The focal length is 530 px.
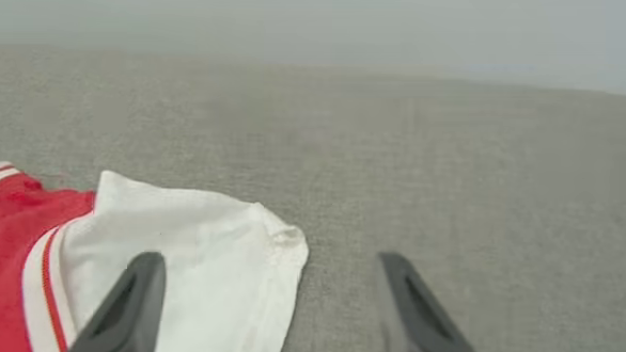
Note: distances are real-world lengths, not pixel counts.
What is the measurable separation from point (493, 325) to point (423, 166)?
108 millimetres

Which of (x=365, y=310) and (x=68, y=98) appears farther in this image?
(x=68, y=98)

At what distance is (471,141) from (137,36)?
1.334 feet

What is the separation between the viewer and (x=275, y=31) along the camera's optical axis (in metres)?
0.573

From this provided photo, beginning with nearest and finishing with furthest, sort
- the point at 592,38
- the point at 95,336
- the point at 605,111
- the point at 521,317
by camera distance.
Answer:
the point at 95,336 → the point at 521,317 → the point at 605,111 → the point at 592,38

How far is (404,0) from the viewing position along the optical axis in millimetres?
544

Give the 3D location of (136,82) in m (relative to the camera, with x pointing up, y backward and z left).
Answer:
(0.066, -0.367, 0.125)

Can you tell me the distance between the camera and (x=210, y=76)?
1.256ft

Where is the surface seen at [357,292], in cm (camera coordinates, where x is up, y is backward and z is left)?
(-5.4, -23.9, -2.0)

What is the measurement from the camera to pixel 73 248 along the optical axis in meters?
0.213

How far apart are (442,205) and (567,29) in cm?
35.2

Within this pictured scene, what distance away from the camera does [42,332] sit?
191 millimetres

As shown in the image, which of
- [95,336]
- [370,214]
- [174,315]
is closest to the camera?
[95,336]

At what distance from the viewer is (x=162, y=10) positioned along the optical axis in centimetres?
56.6

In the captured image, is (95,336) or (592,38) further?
(592,38)

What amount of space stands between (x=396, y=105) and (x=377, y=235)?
129 millimetres

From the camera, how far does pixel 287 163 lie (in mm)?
306

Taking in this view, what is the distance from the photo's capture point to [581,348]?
232 mm

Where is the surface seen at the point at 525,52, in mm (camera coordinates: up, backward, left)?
(124, -569, -214)

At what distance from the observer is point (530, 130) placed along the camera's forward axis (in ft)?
1.182

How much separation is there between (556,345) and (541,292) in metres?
0.028

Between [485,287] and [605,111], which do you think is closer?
[485,287]

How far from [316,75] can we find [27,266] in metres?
0.252
